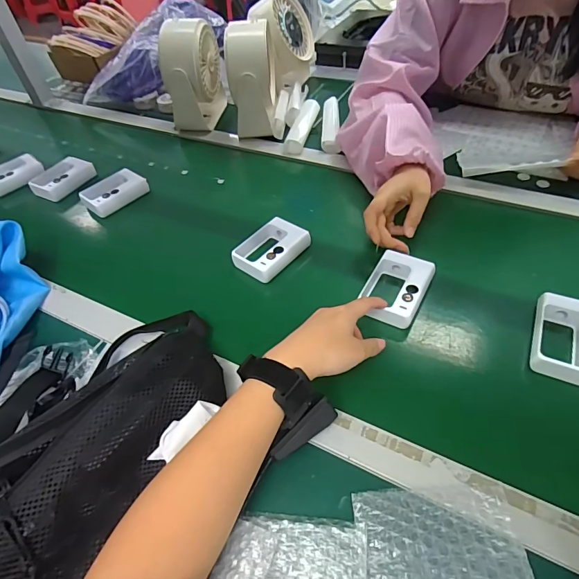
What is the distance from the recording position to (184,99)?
743mm

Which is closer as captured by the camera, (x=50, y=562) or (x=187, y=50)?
(x=50, y=562)

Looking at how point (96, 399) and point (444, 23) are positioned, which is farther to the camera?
point (444, 23)

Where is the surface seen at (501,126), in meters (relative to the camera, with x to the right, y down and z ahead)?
(0.377, -0.291, 0.714)

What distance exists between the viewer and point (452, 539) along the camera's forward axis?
0.308m

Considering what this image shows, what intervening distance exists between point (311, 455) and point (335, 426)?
0.116 ft

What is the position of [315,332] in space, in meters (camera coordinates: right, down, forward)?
(0.024, 0.040, 0.370)

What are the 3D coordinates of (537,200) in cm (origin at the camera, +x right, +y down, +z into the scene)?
(35.4, -12.7, 57.3)

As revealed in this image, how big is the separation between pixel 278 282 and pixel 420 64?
1.427 feet

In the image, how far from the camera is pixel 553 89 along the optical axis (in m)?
0.659

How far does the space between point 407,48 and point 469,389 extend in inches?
21.27

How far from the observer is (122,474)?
0.341m

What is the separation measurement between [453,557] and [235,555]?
166mm

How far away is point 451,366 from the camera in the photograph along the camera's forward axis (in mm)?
424

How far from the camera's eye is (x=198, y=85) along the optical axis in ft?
2.371

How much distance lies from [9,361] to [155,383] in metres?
0.187

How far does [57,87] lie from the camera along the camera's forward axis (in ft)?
3.093

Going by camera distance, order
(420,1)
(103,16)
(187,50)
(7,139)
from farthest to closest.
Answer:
1. (103,16)
2. (7,139)
3. (187,50)
4. (420,1)

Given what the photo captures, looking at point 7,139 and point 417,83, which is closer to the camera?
point 417,83

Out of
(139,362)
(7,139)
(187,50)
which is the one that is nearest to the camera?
(139,362)

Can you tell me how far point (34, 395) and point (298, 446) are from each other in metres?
0.264

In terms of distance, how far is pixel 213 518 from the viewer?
29.5 cm

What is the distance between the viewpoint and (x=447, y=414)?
399 mm
